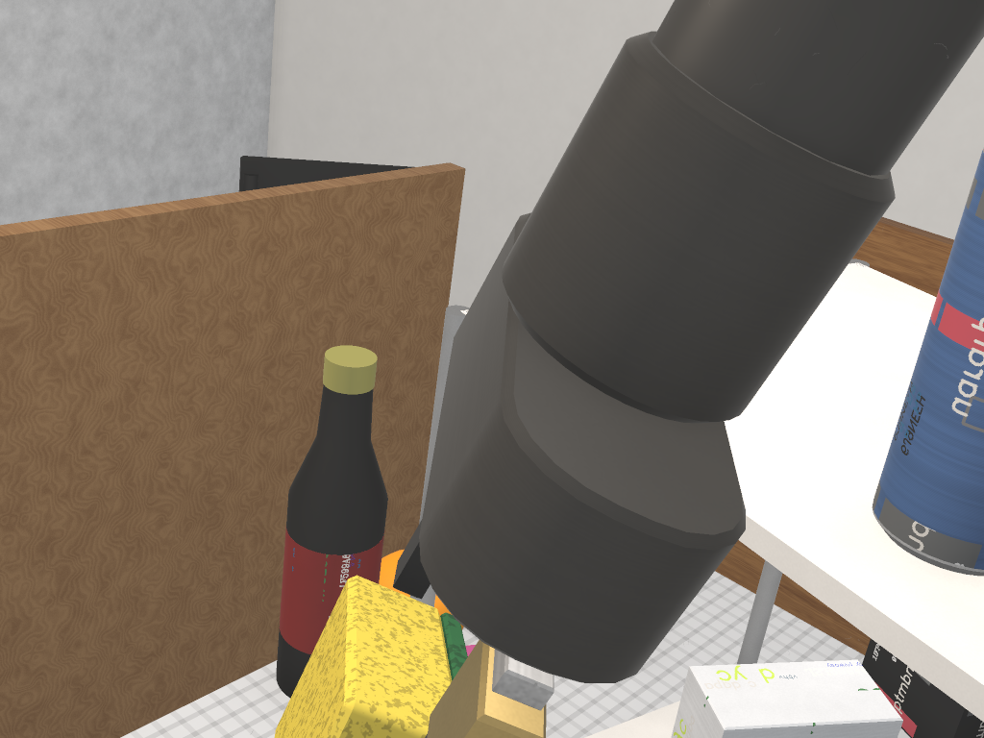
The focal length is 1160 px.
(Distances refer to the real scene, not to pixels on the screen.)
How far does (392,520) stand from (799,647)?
1.464ft

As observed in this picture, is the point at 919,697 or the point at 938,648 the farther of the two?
the point at 919,697

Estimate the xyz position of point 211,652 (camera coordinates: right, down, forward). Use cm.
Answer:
(-25.0, 25.3, 103.3)

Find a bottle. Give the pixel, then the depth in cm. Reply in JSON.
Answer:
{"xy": [332, 511], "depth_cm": 67.5}

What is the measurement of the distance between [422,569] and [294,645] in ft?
1.341

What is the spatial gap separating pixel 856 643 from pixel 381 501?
68.7 cm

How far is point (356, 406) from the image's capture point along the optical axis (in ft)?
2.174

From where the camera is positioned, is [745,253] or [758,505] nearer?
[745,253]

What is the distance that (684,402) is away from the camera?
0.220m

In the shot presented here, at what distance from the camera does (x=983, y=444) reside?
35.4 cm

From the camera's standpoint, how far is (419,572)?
1.114 ft

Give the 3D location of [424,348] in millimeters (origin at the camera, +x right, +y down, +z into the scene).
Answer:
(-64, -19, 1092)

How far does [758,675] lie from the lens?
20.23 inches

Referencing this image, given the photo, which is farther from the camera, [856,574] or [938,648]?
[856,574]

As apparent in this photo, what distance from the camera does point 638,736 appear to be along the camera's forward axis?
732mm

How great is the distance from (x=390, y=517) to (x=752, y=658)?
1.515 feet

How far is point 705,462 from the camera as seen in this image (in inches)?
8.58

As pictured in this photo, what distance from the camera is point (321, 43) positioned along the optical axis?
3543 mm
